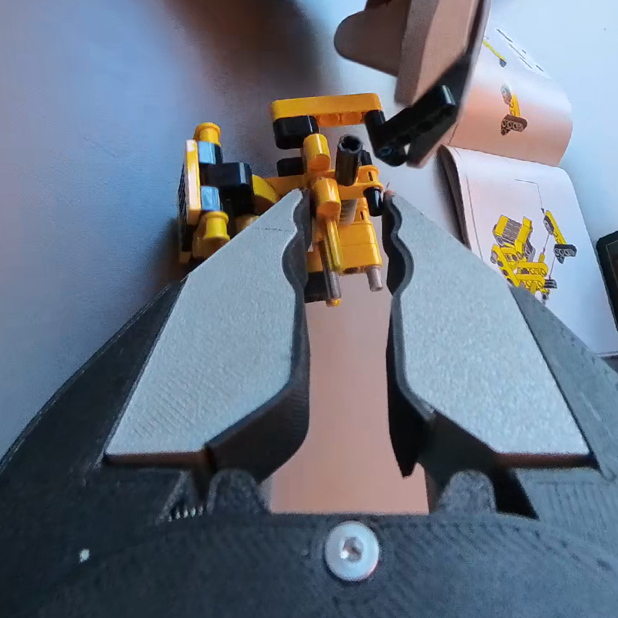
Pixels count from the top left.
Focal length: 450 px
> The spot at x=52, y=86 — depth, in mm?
The spot at x=52, y=86 sits about 154 mm away.
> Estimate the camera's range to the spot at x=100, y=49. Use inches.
That's 6.4 in.
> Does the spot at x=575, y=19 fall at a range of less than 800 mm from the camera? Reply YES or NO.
YES
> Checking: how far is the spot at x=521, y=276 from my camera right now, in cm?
22.6 cm or so.
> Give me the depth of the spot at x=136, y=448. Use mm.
70 mm.
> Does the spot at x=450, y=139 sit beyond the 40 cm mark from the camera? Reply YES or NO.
NO
